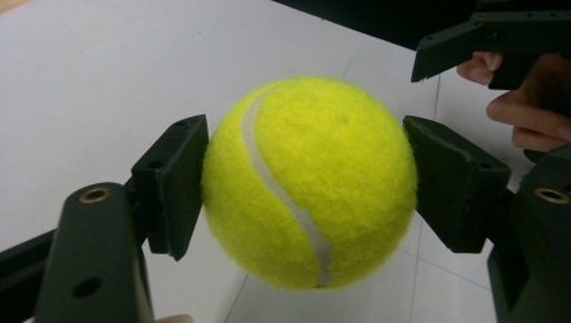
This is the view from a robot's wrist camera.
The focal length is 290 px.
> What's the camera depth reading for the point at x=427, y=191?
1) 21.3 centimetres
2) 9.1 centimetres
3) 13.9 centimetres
2) 9.1 centimetres
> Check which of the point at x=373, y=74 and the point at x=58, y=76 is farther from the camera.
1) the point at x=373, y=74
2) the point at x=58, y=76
1) the point at x=373, y=74
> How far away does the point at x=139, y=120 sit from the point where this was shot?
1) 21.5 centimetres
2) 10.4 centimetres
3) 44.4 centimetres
1) 21.5 centimetres
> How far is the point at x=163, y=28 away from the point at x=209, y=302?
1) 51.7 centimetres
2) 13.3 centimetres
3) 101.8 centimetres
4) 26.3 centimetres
4) 26.3 centimetres
